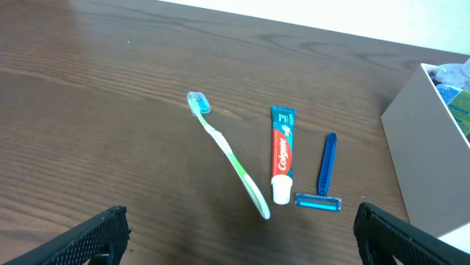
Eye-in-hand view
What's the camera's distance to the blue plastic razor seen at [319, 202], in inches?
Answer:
10 in, roughly.
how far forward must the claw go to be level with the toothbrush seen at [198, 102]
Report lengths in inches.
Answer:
Looks like 9 in.
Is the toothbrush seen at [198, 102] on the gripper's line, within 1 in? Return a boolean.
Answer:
false
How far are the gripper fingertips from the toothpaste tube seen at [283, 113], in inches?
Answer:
approx 10 in
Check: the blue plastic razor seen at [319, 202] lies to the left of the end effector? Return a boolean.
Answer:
false
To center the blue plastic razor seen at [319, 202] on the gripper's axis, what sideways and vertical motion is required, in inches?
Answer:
Move the gripper 3 in right and 4 in down.
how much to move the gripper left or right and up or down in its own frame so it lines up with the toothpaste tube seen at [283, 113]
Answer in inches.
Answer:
The in-plane displacement from the gripper axis to the toothpaste tube seen at [283, 113] amounts to 2 in right and 2 in down.
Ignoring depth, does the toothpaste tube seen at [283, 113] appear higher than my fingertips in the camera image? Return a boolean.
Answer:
True.
